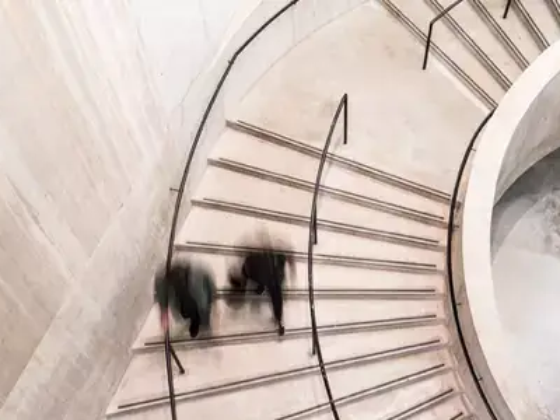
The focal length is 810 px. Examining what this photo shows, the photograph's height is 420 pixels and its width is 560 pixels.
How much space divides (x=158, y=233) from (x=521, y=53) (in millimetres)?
4802

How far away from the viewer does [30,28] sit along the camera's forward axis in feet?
18.9

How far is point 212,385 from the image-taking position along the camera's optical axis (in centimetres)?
805

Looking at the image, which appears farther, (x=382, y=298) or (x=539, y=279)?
(x=539, y=279)

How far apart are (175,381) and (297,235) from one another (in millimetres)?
1990

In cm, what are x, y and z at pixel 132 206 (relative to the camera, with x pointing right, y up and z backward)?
(-143, 3, -791)

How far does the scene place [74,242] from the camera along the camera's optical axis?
706 centimetres

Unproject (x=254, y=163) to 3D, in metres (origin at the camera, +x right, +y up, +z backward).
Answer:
(-0.29, 0.53, -9.17)

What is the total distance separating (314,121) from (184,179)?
190 centimetres

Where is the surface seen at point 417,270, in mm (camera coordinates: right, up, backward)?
(1475, -652, -8600)

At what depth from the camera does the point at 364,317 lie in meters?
8.37

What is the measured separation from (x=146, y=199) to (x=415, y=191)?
2.96m

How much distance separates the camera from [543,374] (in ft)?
38.2

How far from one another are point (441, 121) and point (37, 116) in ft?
16.3

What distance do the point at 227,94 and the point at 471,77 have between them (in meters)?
2.92

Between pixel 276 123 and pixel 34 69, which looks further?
pixel 276 123

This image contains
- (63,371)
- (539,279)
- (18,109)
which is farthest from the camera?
(539,279)

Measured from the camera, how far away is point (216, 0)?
8.30m

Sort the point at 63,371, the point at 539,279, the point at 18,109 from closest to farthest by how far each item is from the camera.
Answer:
1. the point at 18,109
2. the point at 63,371
3. the point at 539,279

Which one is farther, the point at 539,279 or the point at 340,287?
the point at 539,279

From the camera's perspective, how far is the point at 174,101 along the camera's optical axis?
8.09 meters

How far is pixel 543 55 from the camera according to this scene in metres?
8.71

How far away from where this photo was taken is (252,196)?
899cm
